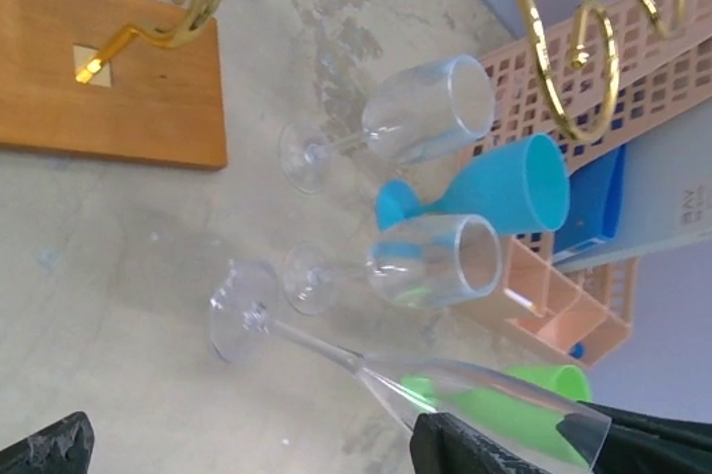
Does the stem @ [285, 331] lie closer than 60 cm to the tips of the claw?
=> Yes
